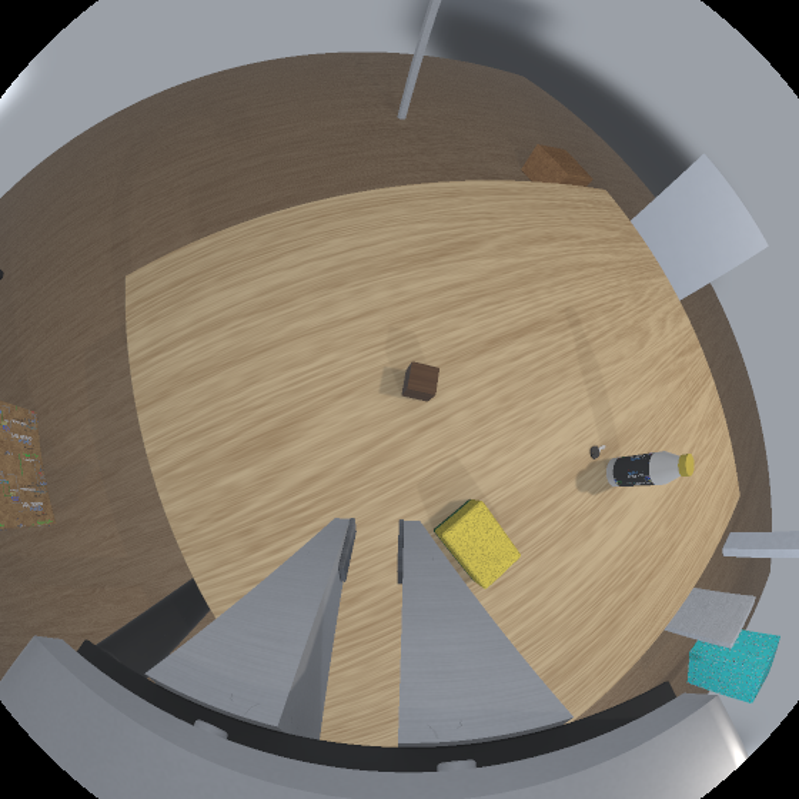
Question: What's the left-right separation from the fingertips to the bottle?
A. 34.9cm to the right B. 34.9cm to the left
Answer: A

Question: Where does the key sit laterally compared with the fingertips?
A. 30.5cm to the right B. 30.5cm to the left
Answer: A

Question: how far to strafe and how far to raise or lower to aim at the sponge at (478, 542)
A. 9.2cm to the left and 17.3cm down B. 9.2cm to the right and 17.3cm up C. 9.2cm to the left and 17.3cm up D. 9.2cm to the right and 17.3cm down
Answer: D

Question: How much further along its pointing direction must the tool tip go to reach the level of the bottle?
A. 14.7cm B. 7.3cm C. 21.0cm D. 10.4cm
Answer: C

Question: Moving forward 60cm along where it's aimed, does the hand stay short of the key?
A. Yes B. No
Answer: B

